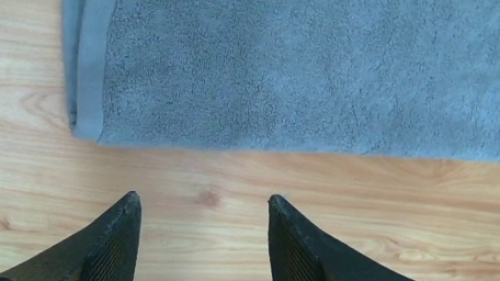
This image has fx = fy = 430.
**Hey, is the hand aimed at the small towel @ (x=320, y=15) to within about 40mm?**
No

